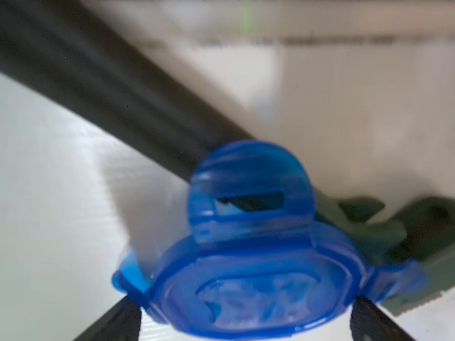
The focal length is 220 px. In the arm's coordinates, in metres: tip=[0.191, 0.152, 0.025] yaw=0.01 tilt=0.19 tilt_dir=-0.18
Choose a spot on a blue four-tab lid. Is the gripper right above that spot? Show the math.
Blue four-tab lid: at (249, 292)
Where the gripper would land: (246, 307)
Gap right in the picture ≈ -0.001 m
Gap up in the picture ≈ 0.017 m
Picture right, in the arm's axes = (cos(yaw), sin(yaw)) = (cos(0.01), sin(0.01)) = (1.000, 0.010)
Picture up, in the arm's axes = (-sin(yaw), cos(yaw)) = (-0.010, 1.000)
Move = gap right × picture right + gap up × picture up = -0.001 × (1.000, 0.010) + 0.017 × (-0.010, 1.000) = (-0.001, 0.017) m
New position = tip + move = (0.191, 0.152) + (-0.001, 0.017) = (0.190, 0.169) m
Length of the move = √((-0.001)² + 0.017²) = 0.017 m
Lined up (within 0.02 m)? 0.017 < 0.02, so yes
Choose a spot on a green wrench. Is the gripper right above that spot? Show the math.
Green wrench: at (439, 253)
Where the gripper would land: (246, 307)
Gap right in the picture ≈ 0.075 m
Gap up in the picture ≈ 0.027 m
Picture right, in the arm's axes = (cos(yaw), sin(yaw)) = (cos(0.01), sin(0.01)) = (1.000, 0.010)
Picture up, in the arm's axes = (-sin(yaw), cos(yaw)) = (-0.010, 1.000)
Move = gap right × picture right + gap up × picture up = 0.075 × (1.000, 0.010) + 0.027 × (-0.010, 1.000) = (0.075, 0.028) m
New position = tip + move = (0.191, 0.152) + (0.075, 0.028) = (0.266, 0.180) m
Length of the move = √(0.075² + 0.028²) = 0.080 m
Lined up (within 0.02 m)? 0.080 ≥ 0.02, so no
